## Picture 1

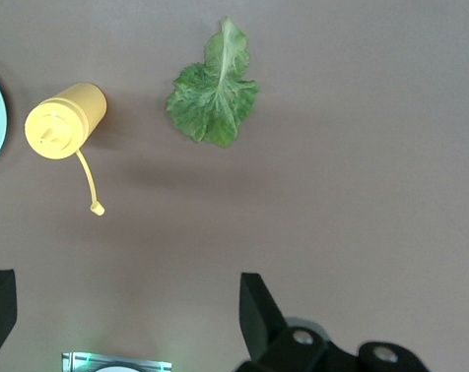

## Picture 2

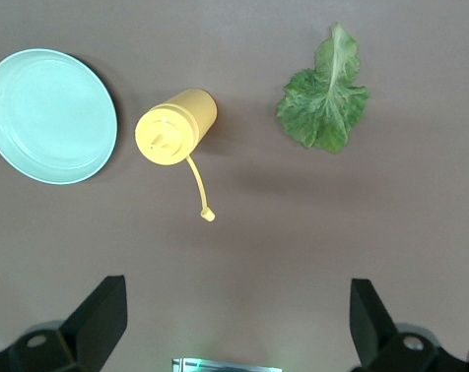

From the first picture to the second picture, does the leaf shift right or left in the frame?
Right.

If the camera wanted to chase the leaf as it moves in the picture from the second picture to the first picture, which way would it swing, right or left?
Left.

